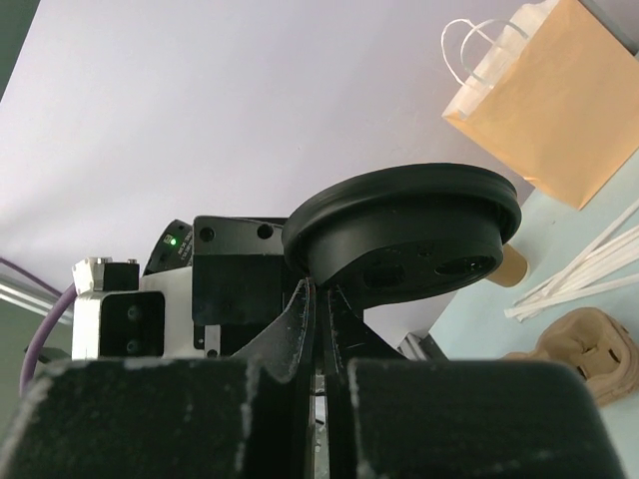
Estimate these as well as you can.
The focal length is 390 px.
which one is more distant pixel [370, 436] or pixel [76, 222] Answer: pixel [76, 222]
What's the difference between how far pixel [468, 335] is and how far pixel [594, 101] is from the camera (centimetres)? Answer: 16.4
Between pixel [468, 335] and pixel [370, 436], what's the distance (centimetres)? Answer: 79.8
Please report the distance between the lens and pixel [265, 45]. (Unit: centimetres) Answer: 69.6
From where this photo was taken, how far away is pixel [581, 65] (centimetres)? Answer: 56.9
